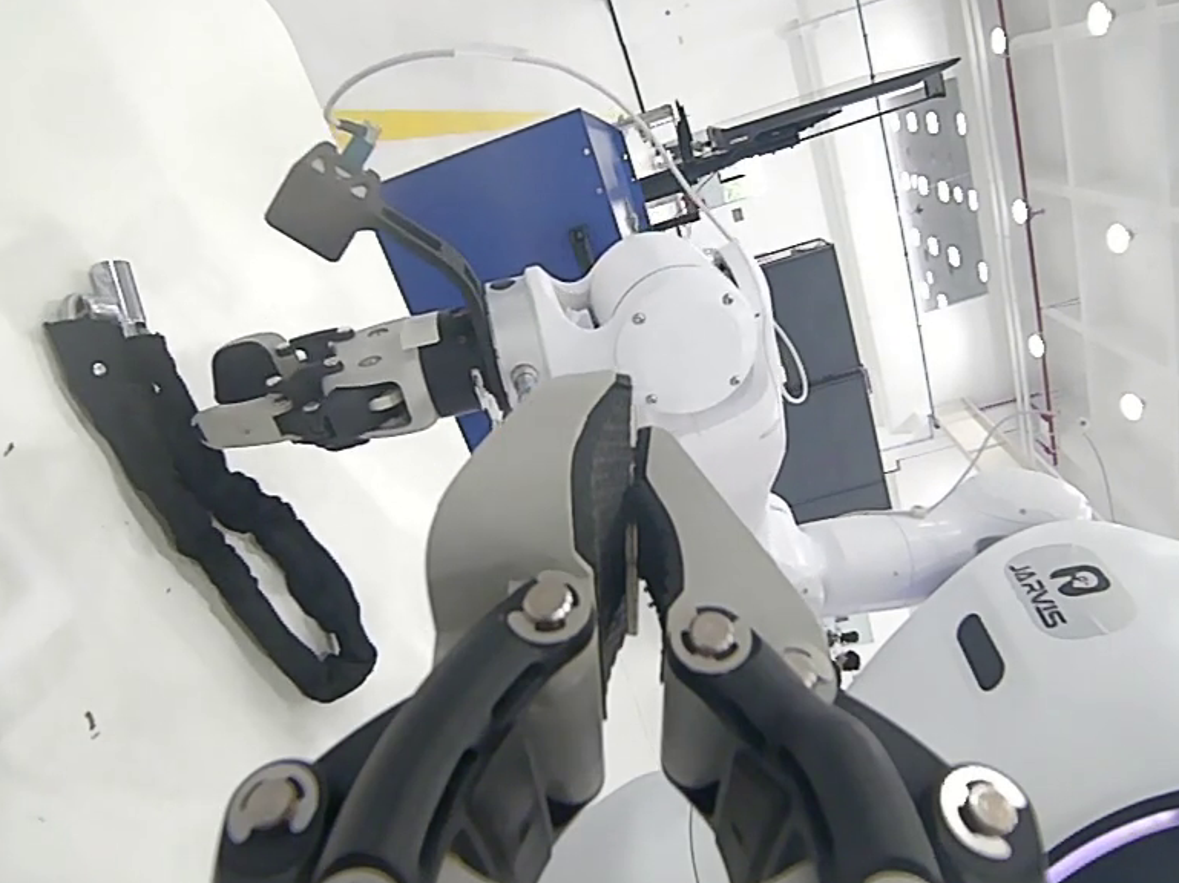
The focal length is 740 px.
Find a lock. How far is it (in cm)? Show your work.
Position in the image: (204, 514)
Opposite edges: (74, 297), (350, 691)
Size in the image = √((350 - 74)² + (691 - 297)²) = 481 px
Actual size ≈ 26.9 cm
Depth = focal length · actual size / size in the image = 740 · 26.9 / 481 = 41.4 cm
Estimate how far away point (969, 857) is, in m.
0.067
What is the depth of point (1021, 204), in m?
6.326
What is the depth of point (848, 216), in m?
6.475
